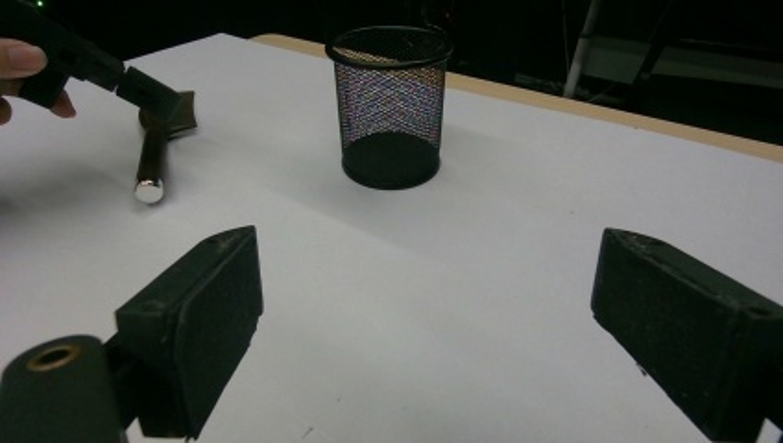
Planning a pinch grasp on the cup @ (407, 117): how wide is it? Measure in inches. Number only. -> 3
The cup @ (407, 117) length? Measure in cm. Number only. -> 13
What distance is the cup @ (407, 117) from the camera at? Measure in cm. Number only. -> 28
